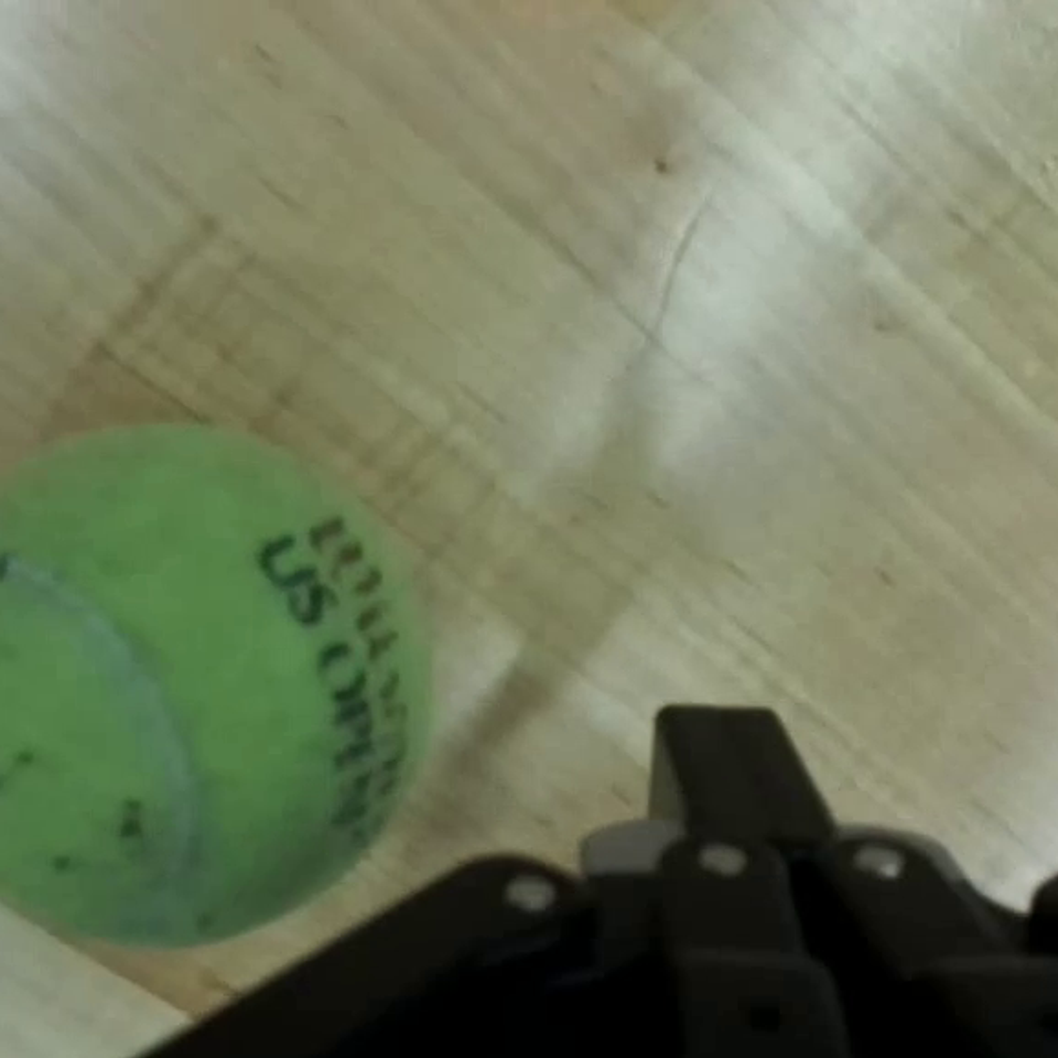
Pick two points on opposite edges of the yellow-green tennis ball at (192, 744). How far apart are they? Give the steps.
Physical span ~ 6.0 cm
Opposite edges: (42, 455), (280, 913)
Apparent span = sqrt((280 - 42)**2 + (913 - 455)**2) = 516 px
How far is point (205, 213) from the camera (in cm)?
18.7
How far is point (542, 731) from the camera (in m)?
0.22
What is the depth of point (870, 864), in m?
0.12
